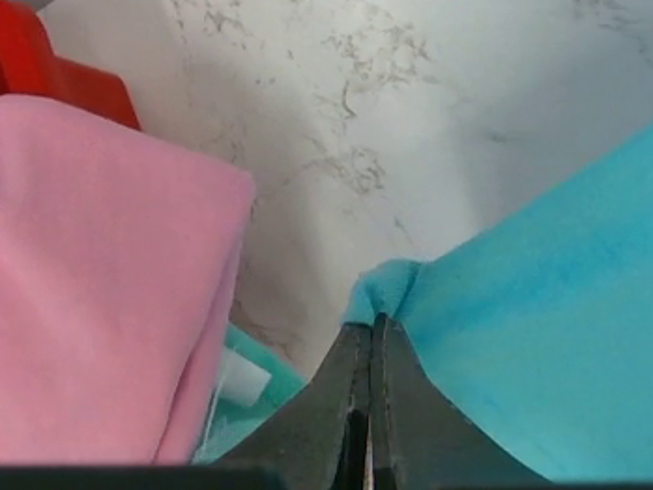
Prompt: Guess how far point column 201, row 389 is from the lens. I need it in cm. Roughly is fine.
Response: Point column 201, row 389 sits about 22 cm away.

Prompt: Guess how far point column 135, row 169 is from the lens. I need it in cm. Roughly is fine.
Response: Point column 135, row 169 sits about 23 cm away.

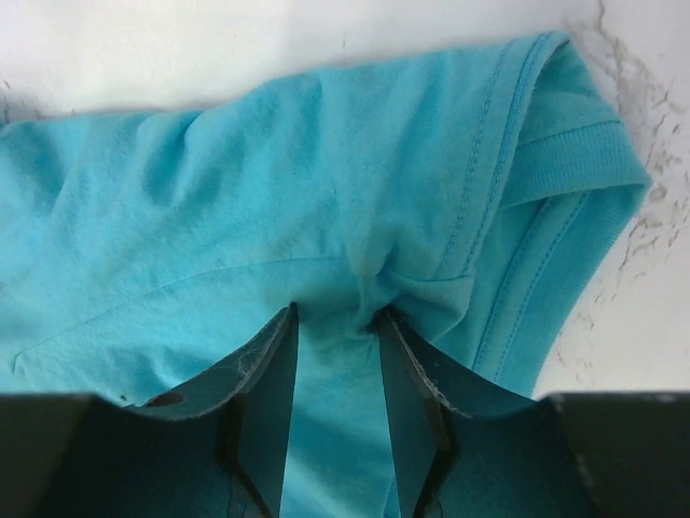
Prompt: Guess how far point column 596, row 158 is from the lens. I need it in cm. Roughly is fine.
Response: Point column 596, row 158 sits about 11 cm away.

Prompt: Guess how far point column 431, row 423 is from the lens. I need it in cm. Roughly is fine.
Response: Point column 431, row 423 sits about 6 cm away.

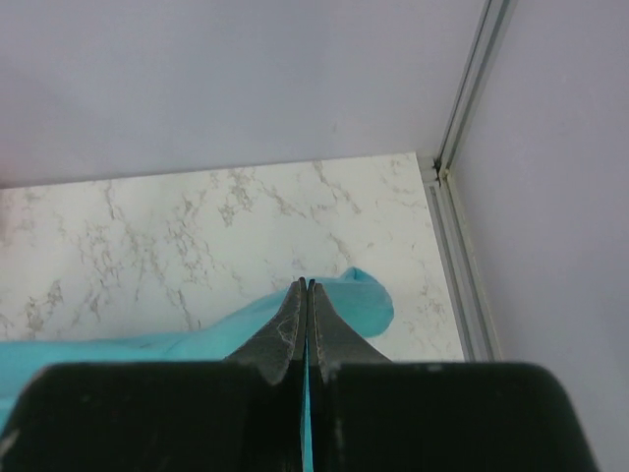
Prompt: Guess how far point column 82, row 269 is from the lens. I need it in cm. Roughly is fine.
Response: Point column 82, row 269 sits about 68 cm away.

Prompt: Guess how far point column 587, row 205 is from the lens. I need it in cm. Roughly is fine.
Response: Point column 587, row 205 sits about 38 cm away.

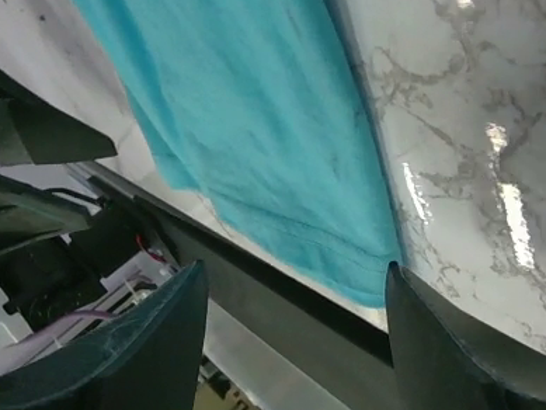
Prompt: Guess how far point column 239, row 209 is from the lens. I need it in cm. Roughly is fine.
Response: Point column 239, row 209 sits about 24 cm away.

Prompt: Guess how far point column 482, row 249 is from the lens. I need it in cm. Roughly is fine.
Response: Point column 482, row 249 sits about 15 cm away.

